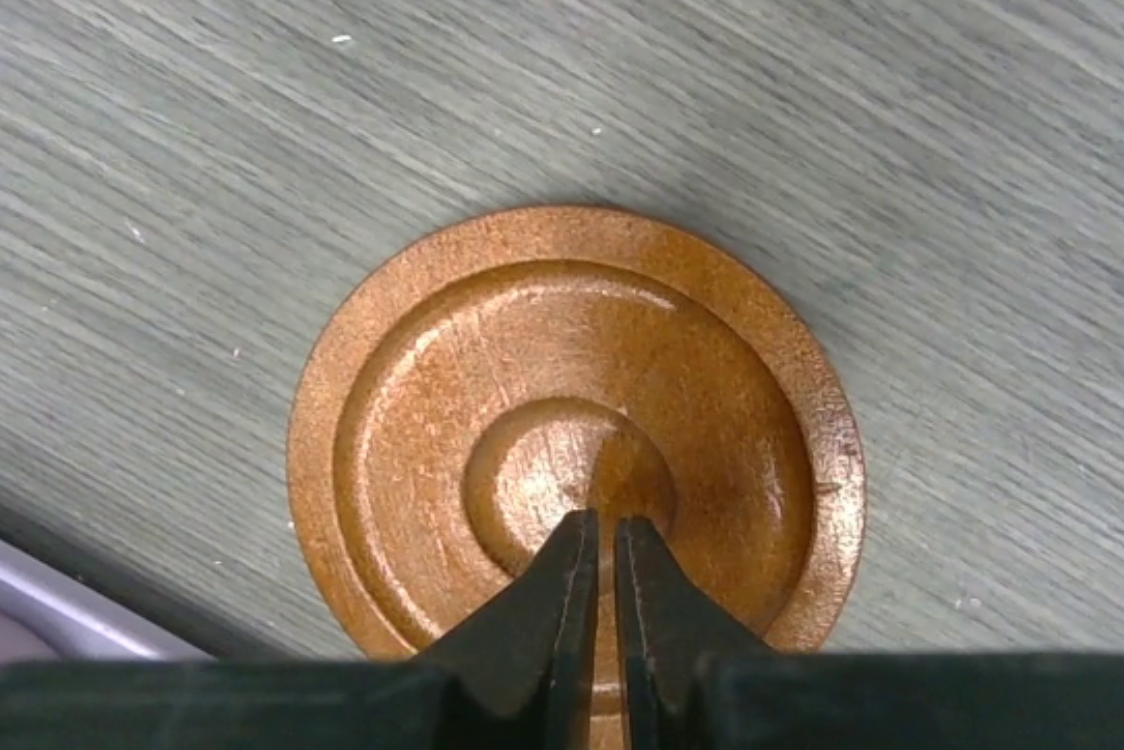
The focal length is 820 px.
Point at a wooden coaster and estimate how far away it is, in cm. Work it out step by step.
Position in the image: (537, 365)
Opposite edges: (313, 351), (849, 582)
Size in pixels = sqrt((849 - 313)^2 + (582 - 351)^2) = 584 px
Actual size ≈ 10.7 cm
Distance from the camera = focal length * actual size / size in pixels = 820 * 10.7 / 584 = 15.0 cm
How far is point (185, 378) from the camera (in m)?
0.166
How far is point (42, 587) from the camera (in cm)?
17.5
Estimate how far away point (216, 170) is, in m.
0.152
